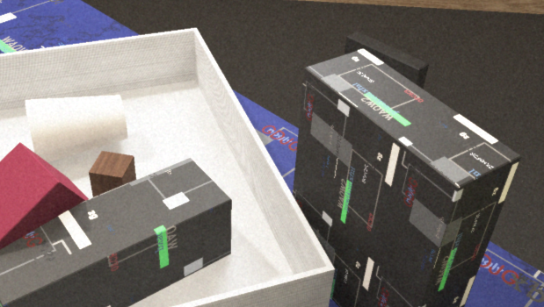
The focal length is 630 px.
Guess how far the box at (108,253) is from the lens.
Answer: 48.9 cm
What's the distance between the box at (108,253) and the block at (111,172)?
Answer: 14.4 cm
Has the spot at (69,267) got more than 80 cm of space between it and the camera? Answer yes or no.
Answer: no
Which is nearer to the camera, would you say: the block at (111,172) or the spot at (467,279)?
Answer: the spot at (467,279)
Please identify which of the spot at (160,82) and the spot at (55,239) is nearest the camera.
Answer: the spot at (55,239)
